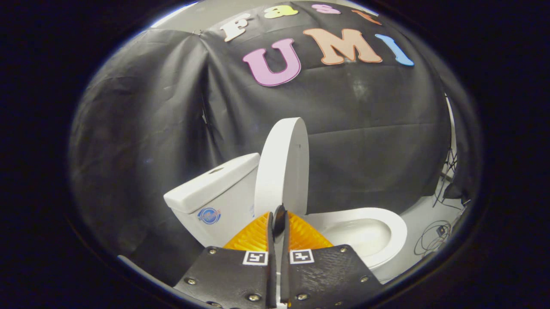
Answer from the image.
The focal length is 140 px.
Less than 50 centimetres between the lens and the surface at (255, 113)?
no
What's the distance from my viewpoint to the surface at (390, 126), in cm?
44.5 centimetres
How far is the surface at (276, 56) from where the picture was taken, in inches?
20.4 inches
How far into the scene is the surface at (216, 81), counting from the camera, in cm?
62.0 centimetres
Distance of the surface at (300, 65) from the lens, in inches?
19.7 inches
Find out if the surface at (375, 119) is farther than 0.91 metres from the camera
no
